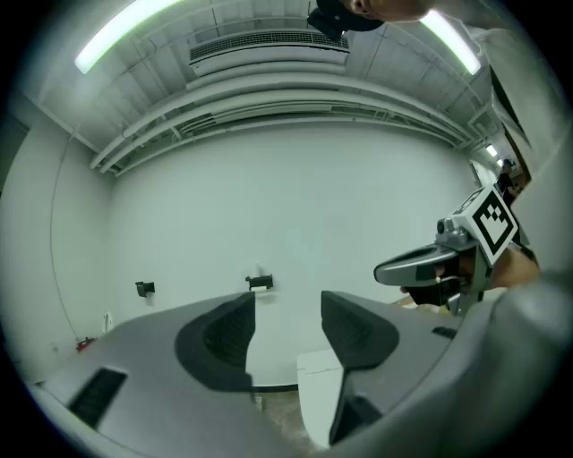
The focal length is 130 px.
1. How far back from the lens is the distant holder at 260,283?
33.3 inches
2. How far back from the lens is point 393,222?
39.6 inches
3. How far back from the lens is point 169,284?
34.4 inches
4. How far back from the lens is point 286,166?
42.9 inches
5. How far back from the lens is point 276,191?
40.9 inches
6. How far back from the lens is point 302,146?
45.0 inches
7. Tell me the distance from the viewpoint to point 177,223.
38.6 inches
